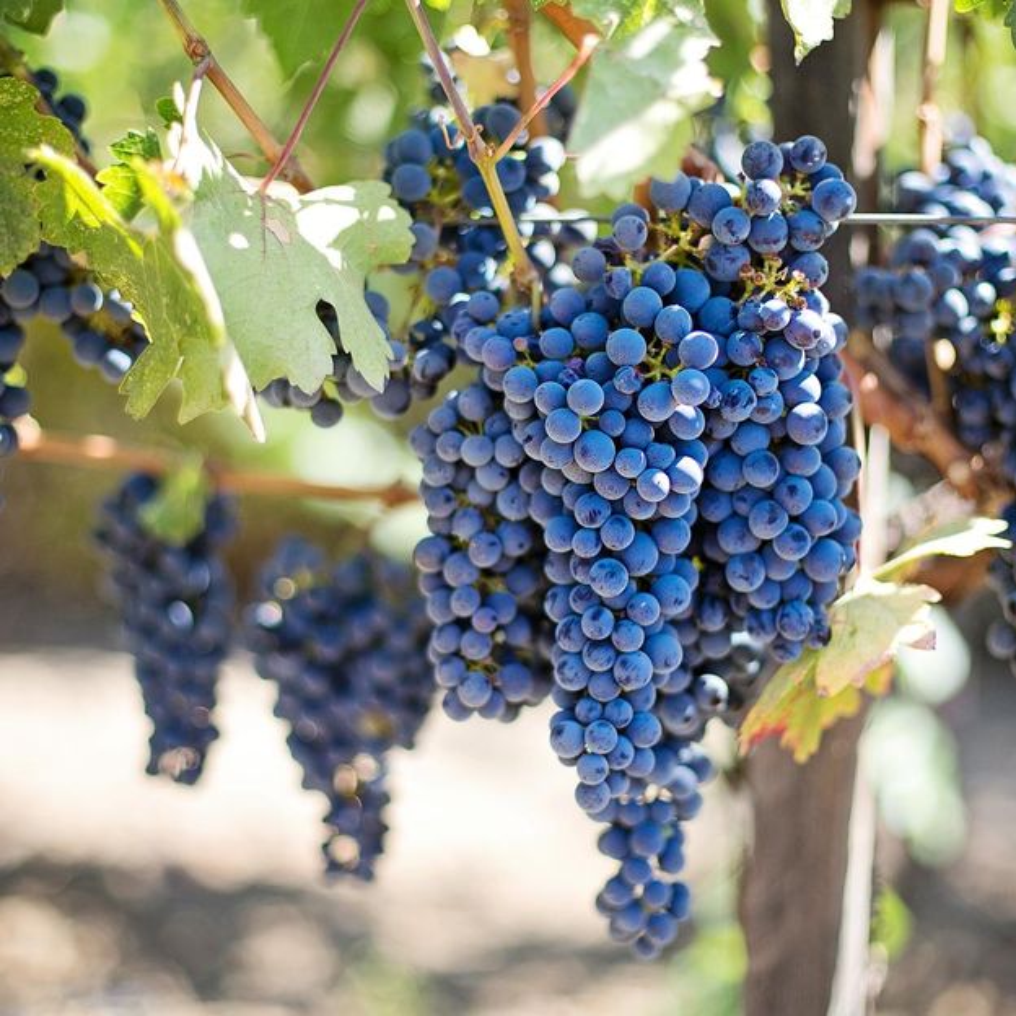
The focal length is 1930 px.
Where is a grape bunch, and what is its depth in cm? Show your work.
Location: (647, 495)
Edges: (614, 932), (757, 144)
Span in the image = √((757 - 614)² + (932 - 144)²) = 801 px
True span ≈ 23.0 cm
Depth = focal length × true span / span in the image = 1930 × 23.0 / 801 = 55.4 cm
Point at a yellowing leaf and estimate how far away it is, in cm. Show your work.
Location: (840, 666)
Edges: (744, 751), (927, 586)
Span in the image = √((927 - 744)² + (751 - 586)²) = 246 px
True span ≈ 7.4 cm
Depth = focal length × true span / span in the image = 1930 × 7.4 / 246 = 58.1 cm
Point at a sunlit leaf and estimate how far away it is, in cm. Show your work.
Location: (292, 264)
Edges: (178, 127), (383, 385)
Span in the image = √((383 - 178)² + (385 - 127)²) = 330 px
True span ≈ 9.3 cm
Depth = focal length × true span / span in the image = 1930 × 9.3 / 330 = 54.4 cm
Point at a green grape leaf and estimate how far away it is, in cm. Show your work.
Location: (150, 292)
Edges: (49, 148), (258, 438)
Span in the image = √((258 - 49)² + (438 - 148)²) = 357 px
True span ≈ 9.8 cm
Depth = focal length × true span / span in the image = 1930 × 9.8 / 357 = 53.0 cm
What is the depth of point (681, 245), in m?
0.556
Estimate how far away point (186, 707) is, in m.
0.814
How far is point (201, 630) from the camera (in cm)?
81.4
